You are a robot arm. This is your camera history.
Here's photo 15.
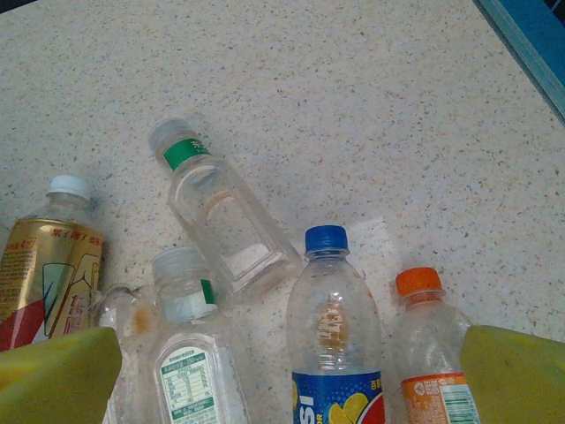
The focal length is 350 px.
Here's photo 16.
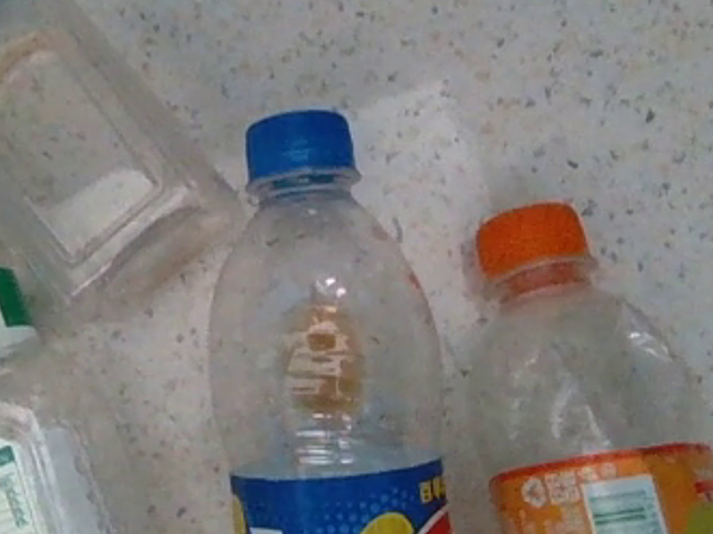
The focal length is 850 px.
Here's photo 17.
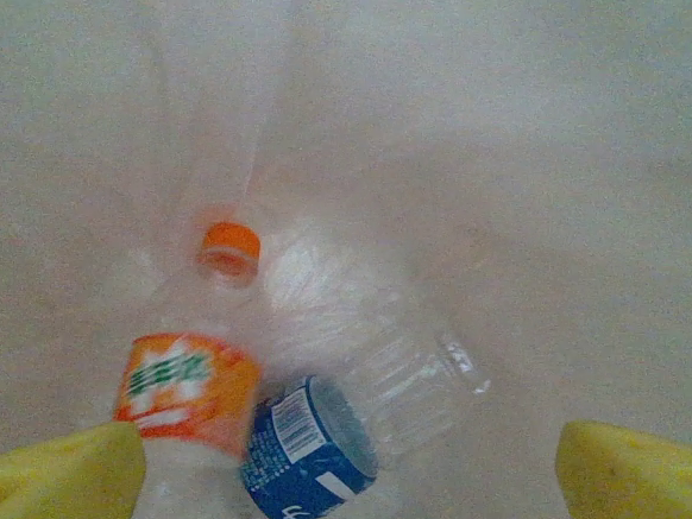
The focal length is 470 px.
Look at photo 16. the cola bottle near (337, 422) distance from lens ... 207 mm
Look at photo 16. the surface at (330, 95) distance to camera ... 273 mm
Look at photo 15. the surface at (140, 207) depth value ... 317 mm
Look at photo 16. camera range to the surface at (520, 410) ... 221 mm
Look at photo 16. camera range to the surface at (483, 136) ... 273 mm
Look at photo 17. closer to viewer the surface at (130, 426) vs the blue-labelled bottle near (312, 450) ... the surface at (130, 426)
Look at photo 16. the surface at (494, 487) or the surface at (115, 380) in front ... the surface at (494, 487)
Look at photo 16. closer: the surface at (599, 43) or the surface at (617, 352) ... the surface at (617, 352)
